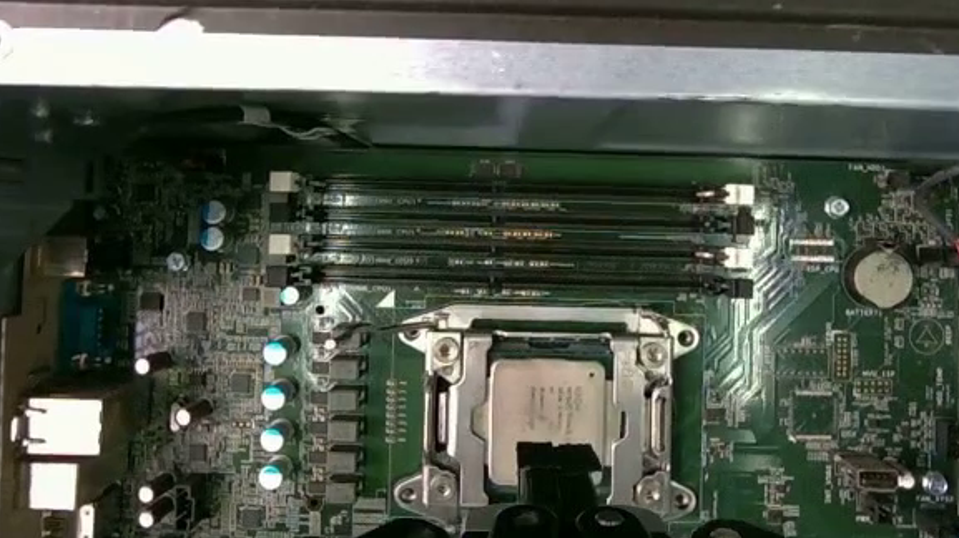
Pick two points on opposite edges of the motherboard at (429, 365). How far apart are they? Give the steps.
Real span ≈ 30.5 cm
Edge pixels: (59, 368), (956, 363)
Span in pixels = √((956 - 59)² + (368 - 363)²) = 897 px
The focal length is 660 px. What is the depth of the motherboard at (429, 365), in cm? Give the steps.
Depth = focal length · real span / span in pixels = 660 · 30.5 / 897 = 22.4 cm
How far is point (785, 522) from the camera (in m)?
0.225
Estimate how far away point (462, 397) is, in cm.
21.8
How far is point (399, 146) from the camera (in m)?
0.224
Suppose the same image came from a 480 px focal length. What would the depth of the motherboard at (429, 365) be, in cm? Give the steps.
Depth = focal length · real span / span in pixels = 480 · 30.5 / 897 = 16.3 cm
